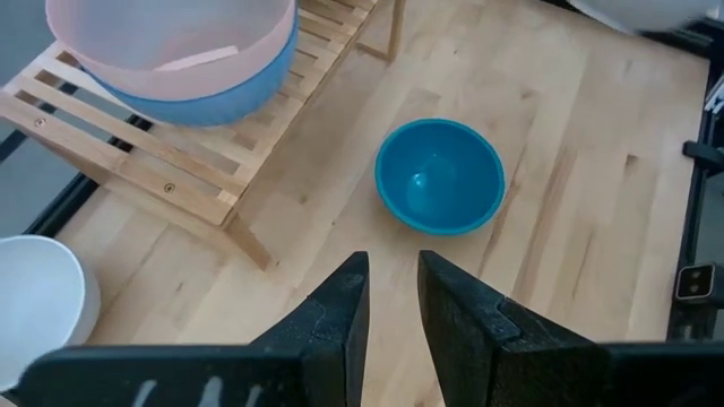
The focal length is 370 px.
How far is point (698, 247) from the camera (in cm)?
47.4
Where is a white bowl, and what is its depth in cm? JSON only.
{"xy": [49, 292], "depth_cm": 41.1}
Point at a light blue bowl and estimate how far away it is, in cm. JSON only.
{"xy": [438, 165], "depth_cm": 49.8}
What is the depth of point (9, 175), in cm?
137.6
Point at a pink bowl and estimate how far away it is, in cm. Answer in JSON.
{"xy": [125, 37], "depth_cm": 29.8}
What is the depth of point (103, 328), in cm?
41.3
